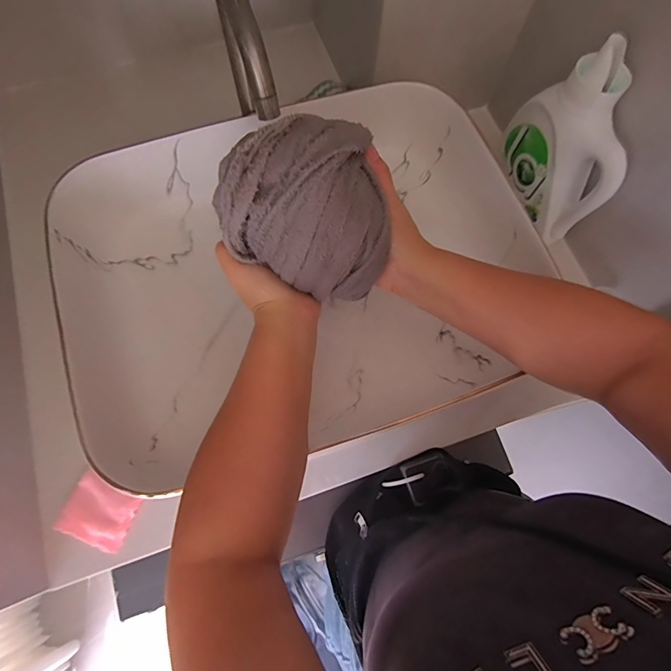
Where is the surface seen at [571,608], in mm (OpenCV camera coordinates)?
(123, 143, 215)

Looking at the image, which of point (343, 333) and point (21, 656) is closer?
point (343, 333)

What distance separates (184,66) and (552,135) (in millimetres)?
586

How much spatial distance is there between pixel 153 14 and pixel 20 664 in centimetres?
157.9

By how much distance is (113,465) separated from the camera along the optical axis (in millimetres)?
382

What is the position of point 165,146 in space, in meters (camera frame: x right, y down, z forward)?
(-0.205, -0.228, 0.499)

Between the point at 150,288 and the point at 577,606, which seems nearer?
the point at 577,606

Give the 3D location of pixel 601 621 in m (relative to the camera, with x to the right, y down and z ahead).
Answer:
(0.131, 0.141, 0.203)

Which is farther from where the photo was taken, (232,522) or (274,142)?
(274,142)

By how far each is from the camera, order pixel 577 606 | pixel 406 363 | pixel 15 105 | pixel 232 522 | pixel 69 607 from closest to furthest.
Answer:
pixel 577 606 < pixel 232 522 < pixel 406 363 < pixel 15 105 < pixel 69 607

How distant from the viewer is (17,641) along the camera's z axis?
1139 millimetres

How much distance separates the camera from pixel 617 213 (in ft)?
1.67

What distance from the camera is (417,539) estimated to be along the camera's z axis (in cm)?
41.8

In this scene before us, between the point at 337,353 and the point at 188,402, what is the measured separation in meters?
0.18

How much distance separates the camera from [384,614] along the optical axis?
299mm

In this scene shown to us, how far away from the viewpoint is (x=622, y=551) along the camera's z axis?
9.29 inches

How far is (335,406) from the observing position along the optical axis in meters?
0.47

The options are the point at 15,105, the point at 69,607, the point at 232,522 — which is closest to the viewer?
the point at 232,522

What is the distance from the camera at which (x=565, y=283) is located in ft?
1.22

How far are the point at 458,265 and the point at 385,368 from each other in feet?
0.55

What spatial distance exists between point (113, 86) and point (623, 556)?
0.90 m

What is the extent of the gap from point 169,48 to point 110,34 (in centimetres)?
8.7

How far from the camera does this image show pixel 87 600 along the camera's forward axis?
1284 millimetres
